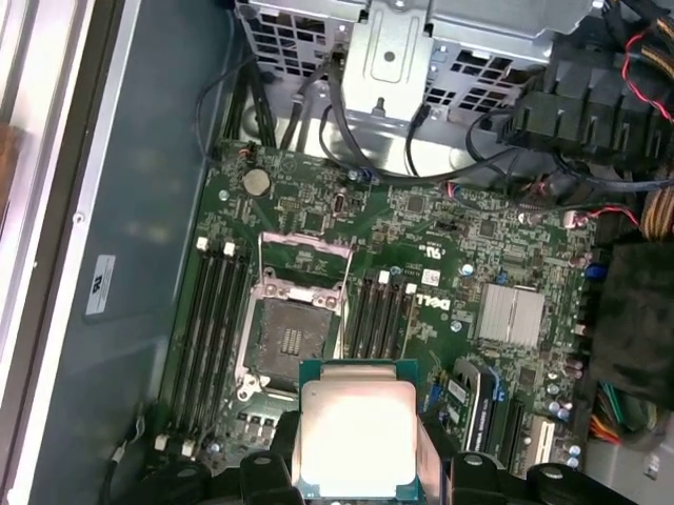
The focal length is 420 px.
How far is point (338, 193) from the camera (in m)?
0.32
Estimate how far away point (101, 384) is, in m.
0.23
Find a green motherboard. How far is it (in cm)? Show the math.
Pixel: (459, 289)
Edge pixels: (181, 293), (572, 370)
Size in the image = sqrt((572 - 181)**2 + (370 - 293)**2) = 399 px
Actual size ~ 30.5 cm
Distance from the camera = focal length * actual size / size in the image = 420 * 30.5 / 399 = 32.1 cm
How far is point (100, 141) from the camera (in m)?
0.17
